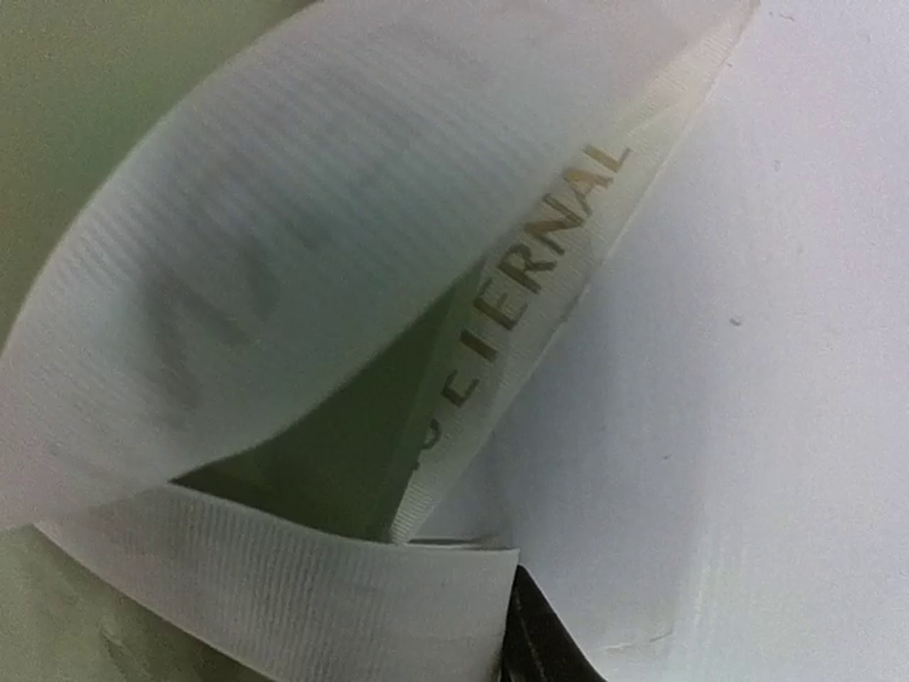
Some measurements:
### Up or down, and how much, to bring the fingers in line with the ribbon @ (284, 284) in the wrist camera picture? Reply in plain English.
A correction of 5.7 cm up.

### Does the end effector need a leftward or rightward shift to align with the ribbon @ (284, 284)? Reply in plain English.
I'm going with left.

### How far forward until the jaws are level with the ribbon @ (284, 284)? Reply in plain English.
It's 2.4 cm.

